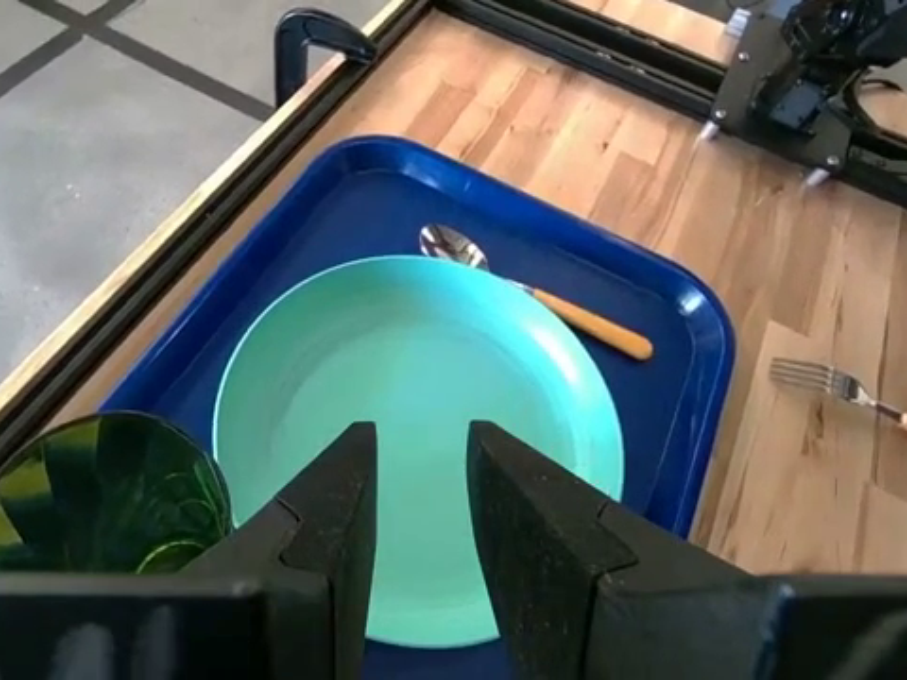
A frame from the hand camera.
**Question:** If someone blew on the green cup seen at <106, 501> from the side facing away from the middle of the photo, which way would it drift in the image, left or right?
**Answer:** right

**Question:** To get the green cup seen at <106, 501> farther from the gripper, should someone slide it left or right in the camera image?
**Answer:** left

